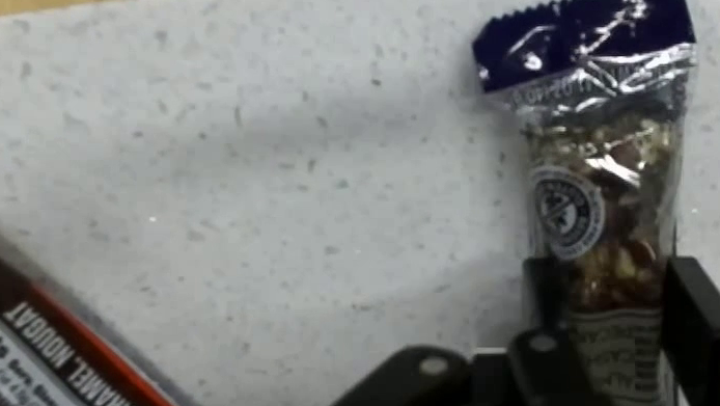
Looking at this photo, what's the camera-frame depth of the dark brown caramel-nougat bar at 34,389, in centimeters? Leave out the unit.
17.7

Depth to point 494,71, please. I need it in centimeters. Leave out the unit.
16.0

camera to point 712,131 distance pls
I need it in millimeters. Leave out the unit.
163

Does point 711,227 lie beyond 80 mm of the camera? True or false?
true

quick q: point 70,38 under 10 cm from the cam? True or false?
false

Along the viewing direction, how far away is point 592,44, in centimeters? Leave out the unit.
15.2

